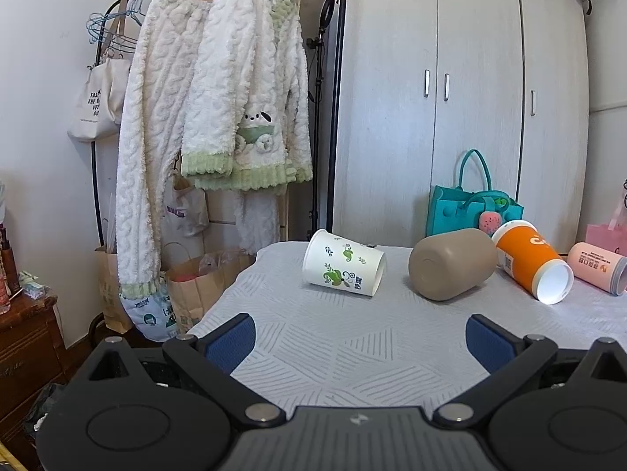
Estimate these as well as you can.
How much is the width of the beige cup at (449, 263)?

7.2 cm wide.

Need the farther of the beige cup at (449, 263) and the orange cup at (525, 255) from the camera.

Looks like the orange cup.

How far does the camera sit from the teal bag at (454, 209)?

Estimated at 93.2 cm.

